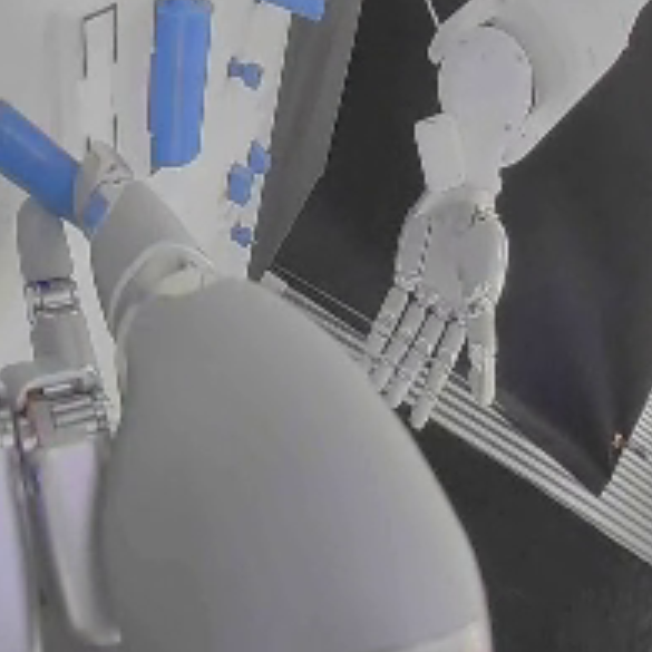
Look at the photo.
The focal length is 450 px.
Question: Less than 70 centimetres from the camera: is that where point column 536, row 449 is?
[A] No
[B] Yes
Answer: [A]

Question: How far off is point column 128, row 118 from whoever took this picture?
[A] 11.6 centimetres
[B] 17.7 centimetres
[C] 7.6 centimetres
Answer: [B]

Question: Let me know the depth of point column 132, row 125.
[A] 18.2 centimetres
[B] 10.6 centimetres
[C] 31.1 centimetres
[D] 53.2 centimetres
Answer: [A]

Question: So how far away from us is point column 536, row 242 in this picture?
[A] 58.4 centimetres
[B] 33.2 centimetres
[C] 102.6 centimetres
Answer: [C]

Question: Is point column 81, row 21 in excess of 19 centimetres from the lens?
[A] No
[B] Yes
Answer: [A]

